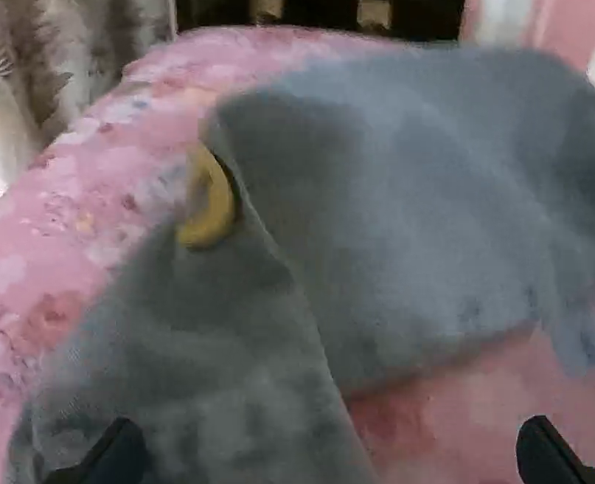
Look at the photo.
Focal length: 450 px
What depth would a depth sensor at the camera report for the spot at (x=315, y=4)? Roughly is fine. Close to 0.54 meters.
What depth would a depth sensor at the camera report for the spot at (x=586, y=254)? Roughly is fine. Close to 0.17 meters.
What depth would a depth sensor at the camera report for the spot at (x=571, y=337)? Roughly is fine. Close to 0.16 meters.
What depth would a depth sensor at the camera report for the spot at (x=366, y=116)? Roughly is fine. Close to 0.20 meters.
